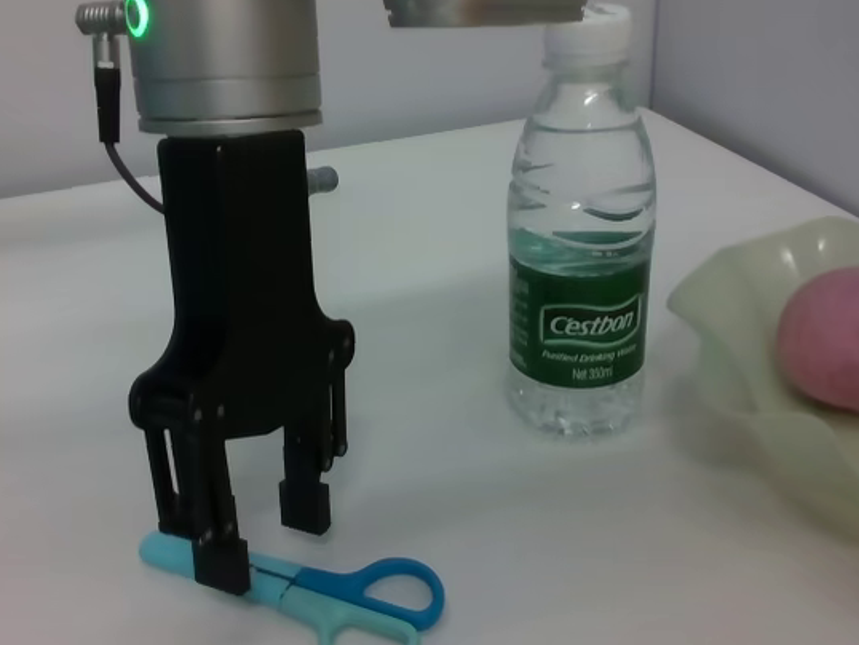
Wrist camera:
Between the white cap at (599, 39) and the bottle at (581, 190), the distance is 5.6 centimetres.
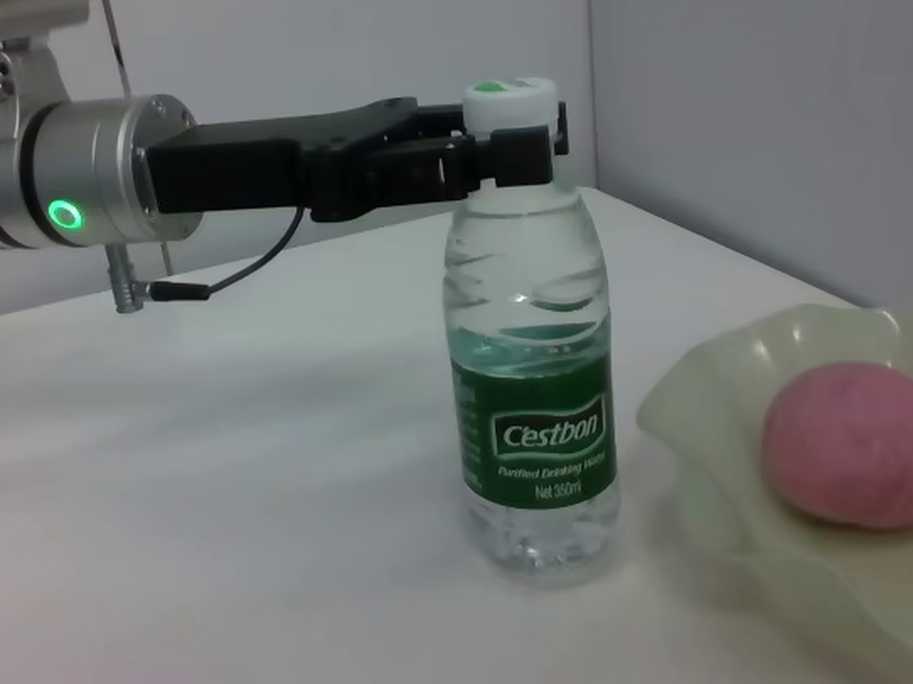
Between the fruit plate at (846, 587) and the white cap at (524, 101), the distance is 17.6 centimetres.
